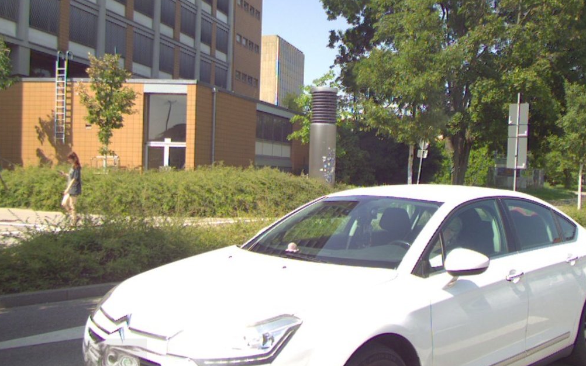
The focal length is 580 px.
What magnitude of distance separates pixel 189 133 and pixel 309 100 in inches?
213

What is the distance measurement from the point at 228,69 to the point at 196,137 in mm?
32555

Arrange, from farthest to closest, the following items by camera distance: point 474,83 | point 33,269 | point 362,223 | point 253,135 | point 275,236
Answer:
point 474,83 > point 253,135 > point 33,269 > point 362,223 > point 275,236

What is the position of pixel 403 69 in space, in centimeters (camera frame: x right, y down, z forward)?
(241, -240, 1282)

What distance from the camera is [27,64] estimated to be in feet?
102

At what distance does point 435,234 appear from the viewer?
11.8ft

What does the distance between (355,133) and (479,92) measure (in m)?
12.7

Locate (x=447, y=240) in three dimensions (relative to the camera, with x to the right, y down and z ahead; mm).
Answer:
(1122, 401, 4289)

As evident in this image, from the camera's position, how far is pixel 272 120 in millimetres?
33664

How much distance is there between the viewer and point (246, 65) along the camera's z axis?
199 feet

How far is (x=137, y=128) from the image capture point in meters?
25.6

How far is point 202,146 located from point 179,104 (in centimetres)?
441

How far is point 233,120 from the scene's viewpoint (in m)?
28.4

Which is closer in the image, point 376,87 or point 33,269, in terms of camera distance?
point 33,269

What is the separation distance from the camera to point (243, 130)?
29415 mm

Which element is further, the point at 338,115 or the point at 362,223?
the point at 338,115

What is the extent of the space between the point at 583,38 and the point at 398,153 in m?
16.9

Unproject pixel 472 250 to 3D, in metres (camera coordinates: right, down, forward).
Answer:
(1.28, 0.46, 4.22)

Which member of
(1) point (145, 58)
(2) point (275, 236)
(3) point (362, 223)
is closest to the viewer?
(2) point (275, 236)

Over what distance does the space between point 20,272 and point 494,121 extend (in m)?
28.5

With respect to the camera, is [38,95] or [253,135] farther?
[253,135]

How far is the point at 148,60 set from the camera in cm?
4319

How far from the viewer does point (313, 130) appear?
2044cm
